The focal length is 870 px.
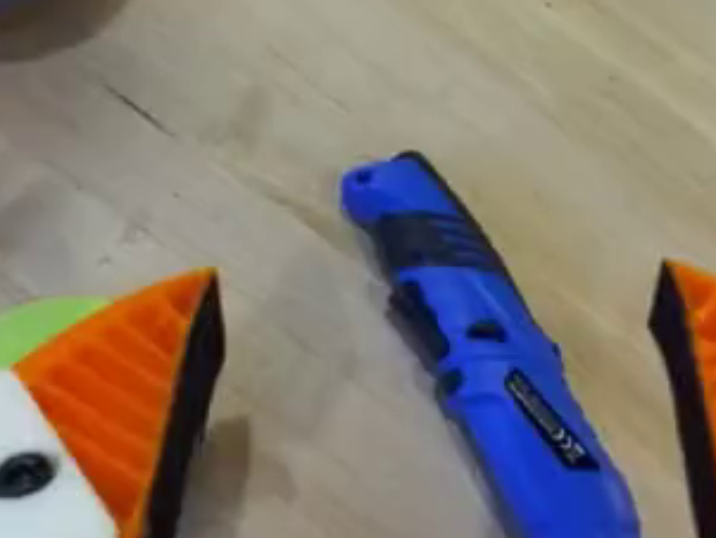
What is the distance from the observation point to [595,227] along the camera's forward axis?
43.2cm

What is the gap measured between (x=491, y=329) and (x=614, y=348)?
0.086 m

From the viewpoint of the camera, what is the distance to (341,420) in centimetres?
37.1

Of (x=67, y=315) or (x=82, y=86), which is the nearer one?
(x=67, y=315)

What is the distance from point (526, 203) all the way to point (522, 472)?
142 millimetres

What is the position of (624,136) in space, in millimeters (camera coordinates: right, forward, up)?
(143, 455, 71)

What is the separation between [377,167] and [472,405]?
11.1cm

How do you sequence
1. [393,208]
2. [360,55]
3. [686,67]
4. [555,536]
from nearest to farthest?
[555,536] → [393,208] → [360,55] → [686,67]

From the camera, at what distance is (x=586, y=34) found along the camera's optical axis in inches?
18.62

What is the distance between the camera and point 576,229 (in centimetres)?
42.8

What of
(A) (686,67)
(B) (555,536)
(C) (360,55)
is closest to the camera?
(B) (555,536)

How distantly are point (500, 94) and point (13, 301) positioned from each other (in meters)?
0.250

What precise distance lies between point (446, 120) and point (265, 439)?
0.590 feet

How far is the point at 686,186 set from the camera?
1.488ft

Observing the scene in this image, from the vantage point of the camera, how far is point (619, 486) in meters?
0.344

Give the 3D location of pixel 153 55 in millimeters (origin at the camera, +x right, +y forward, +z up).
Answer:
(-94, 408, 99)

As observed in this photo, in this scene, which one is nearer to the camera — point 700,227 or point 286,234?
point 286,234

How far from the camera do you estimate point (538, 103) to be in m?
0.449

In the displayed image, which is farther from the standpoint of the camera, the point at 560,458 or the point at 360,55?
the point at 360,55

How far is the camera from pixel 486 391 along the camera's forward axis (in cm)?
35.0

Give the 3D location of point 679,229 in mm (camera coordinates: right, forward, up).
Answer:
(168, 443, 20)

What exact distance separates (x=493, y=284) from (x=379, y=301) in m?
0.055

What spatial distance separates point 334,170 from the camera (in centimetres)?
40.9
